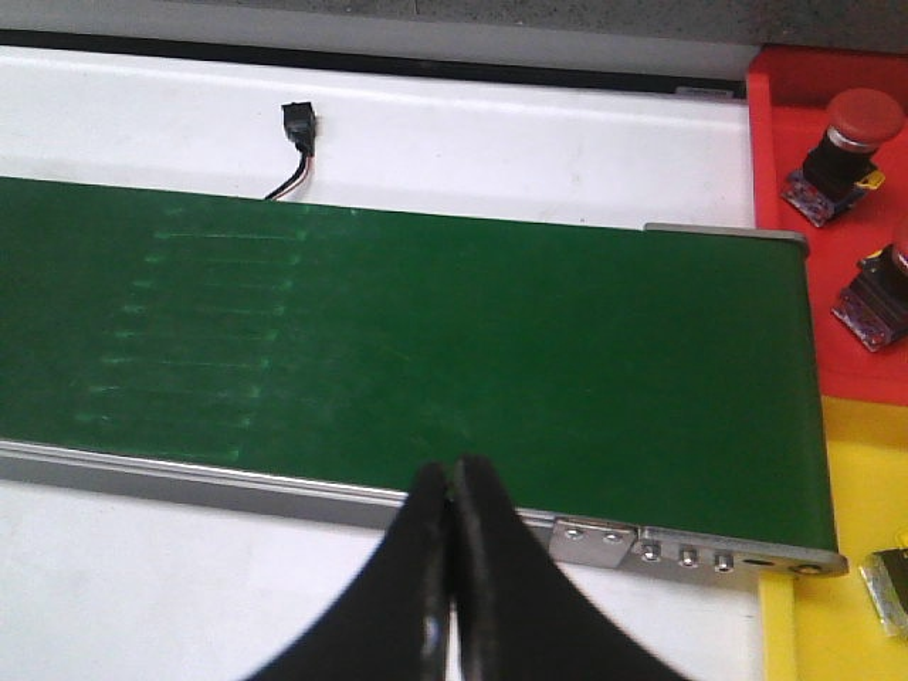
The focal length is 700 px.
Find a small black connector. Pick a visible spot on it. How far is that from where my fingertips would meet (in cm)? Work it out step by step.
Where the fingertips would meet: pixel (467, 516), depth ~ 11.7 cm
Small black connector: pixel (298, 114), depth ~ 48.2 cm
Ahead = object depth - fingertip depth = 48.2 - 11.7 = 36.5 cm
Right of the fingertips ~ -10.7 cm
Down from the fingertips ~ -17.6 cm
Straight-line distance = sqrt(ahead**2 + right**2 + down**2) = sqrt(36.5**2 + (-10.7)**2 + (-17.6)**2) = 41.9 cm
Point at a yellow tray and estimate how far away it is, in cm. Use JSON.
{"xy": [825, 634], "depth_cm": 31.7}
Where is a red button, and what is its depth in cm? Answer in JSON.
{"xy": [866, 114], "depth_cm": 36.7}
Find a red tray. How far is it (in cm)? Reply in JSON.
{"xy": [792, 81], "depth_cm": 45.6}
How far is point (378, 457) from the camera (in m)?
0.30
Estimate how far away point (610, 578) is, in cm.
33.7
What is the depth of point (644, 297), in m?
0.33
